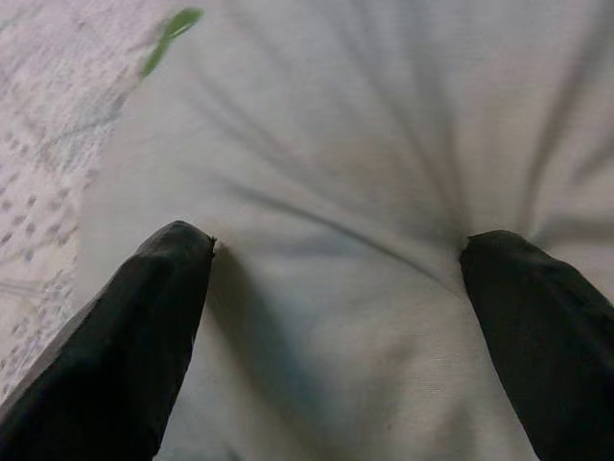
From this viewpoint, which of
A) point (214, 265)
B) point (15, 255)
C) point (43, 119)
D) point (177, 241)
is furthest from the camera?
point (43, 119)

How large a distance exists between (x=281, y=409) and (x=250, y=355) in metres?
0.015

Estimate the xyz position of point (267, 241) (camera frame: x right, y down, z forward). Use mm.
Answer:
(-11, 3, 101)

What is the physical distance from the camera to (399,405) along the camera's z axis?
0.090m

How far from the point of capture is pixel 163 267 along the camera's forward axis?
72 mm

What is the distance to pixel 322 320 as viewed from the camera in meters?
0.095

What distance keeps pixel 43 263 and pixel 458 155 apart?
23.9 centimetres

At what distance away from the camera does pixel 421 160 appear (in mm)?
100

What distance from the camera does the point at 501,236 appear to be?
0.289 feet

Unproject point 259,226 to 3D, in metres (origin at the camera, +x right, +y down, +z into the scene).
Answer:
(-0.013, -0.001, 0.103)

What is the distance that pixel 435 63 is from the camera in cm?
9.9

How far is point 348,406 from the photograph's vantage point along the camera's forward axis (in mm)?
91

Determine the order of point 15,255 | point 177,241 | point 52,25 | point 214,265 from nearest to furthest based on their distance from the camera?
point 177,241
point 214,265
point 15,255
point 52,25

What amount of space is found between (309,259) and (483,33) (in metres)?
0.071

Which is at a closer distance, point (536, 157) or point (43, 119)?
point (536, 157)

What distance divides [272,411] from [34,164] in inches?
10.99

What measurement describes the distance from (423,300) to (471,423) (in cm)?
2.8

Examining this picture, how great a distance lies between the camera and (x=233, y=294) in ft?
0.331

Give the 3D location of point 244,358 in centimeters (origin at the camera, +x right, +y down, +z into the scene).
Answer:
(-1.6, 3.3, 9.8)

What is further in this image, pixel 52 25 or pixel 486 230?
pixel 52 25

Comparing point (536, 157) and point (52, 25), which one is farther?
point (52, 25)

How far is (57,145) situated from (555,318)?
332 mm

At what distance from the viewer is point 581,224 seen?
0.093 metres
